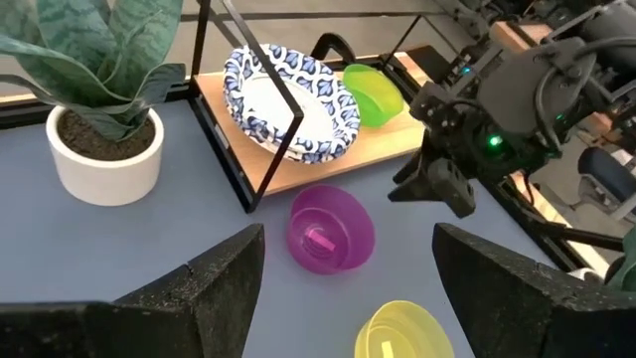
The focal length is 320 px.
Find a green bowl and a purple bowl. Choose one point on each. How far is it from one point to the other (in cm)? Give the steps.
Green bowl: at (376, 93), depth ~ 57.6 cm
Purple bowl: at (330, 230), depth ~ 44.9 cm
Difference across the image ~ 24.0 cm
Depth difference = 57.6 - 44.9 = 12.7 cm
Straight-line distance = sqrt(difference across the image**2 + depth difference**2) = sqrt(24.0**2 + 12.7**2) = 27.2 cm
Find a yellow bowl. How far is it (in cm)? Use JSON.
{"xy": [402, 333], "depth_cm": 38.2}
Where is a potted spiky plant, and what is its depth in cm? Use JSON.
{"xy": [89, 49], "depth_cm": 24.5}
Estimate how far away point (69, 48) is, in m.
0.234
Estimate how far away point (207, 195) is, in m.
0.400
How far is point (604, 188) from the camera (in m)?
1.829
